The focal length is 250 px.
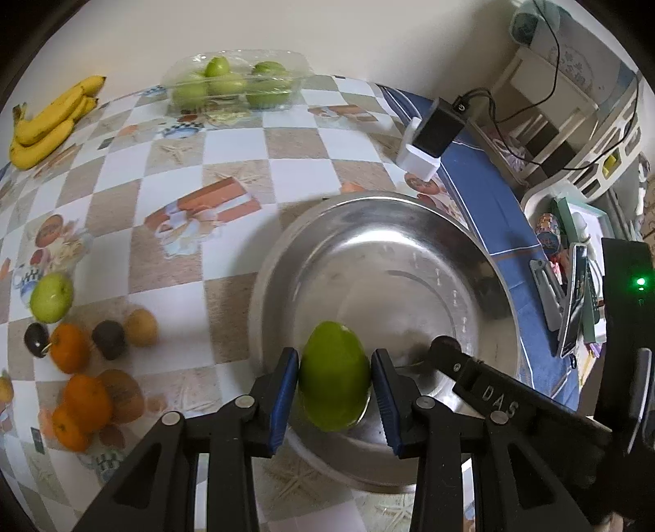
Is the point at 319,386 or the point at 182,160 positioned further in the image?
the point at 182,160

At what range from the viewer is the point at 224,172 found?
7.91 inches

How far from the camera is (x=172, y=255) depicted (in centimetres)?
16.4

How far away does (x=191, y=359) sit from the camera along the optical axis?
0.144 metres

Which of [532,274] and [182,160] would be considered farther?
[532,274]

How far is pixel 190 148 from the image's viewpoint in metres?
0.201

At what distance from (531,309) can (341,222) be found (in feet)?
0.899

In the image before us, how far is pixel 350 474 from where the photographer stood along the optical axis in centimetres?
11.7

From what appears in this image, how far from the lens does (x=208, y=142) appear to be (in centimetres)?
20.9

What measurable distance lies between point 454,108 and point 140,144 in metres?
0.349

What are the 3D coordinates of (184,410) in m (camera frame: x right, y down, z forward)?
(-0.097, 0.080, 0.130)

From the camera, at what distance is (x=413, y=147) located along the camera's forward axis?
0.817 ft

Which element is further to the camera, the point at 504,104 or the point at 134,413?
the point at 504,104

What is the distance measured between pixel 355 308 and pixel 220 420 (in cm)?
13.6

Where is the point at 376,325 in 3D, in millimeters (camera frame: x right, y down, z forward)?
(34, 28, 188)

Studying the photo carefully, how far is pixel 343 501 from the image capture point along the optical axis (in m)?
0.132

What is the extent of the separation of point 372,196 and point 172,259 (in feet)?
0.539

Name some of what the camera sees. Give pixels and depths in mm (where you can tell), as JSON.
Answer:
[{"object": "green apple", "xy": [52, 297]}, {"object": "large oval green mango-like fruit", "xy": [335, 377], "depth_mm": 104}]
